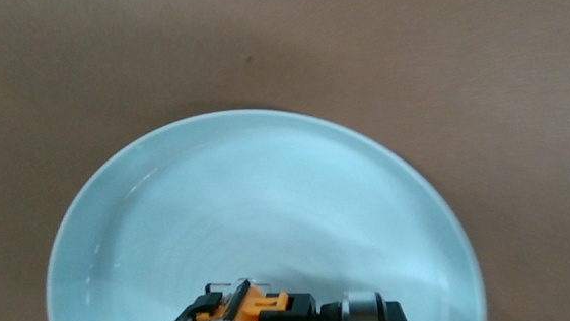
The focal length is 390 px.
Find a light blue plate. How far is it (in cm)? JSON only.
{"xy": [285, 200], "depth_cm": 16.5}
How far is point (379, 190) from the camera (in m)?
0.161
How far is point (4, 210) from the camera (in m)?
0.177
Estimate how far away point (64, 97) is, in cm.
16.3
